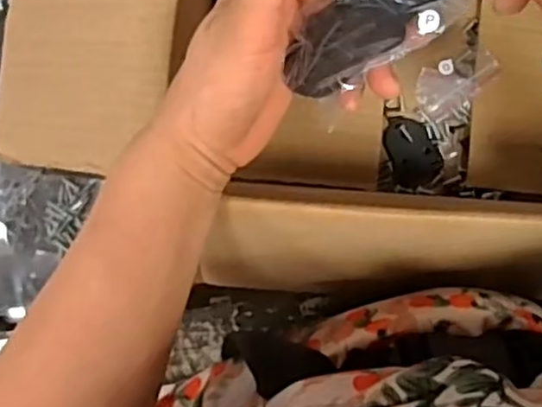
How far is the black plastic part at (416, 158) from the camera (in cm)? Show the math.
Opposite edges: (411, 118), (411, 191)
Actual size ≈ 4.9 cm
Size in pixels = 191 − 118 = 73 px
Focal length ≈ 680 px
Distance = focal length × actual size ÷ size in pixels = 680 × 4.9 ÷ 73 = 45.6 cm
